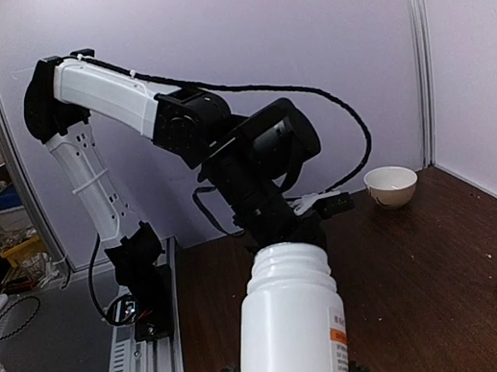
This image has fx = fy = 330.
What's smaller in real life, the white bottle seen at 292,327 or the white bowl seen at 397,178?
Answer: The white bottle.
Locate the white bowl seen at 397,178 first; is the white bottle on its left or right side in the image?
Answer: Left.
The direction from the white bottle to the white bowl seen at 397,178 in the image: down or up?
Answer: Up.
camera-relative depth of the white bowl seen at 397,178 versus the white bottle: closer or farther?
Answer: Farther.
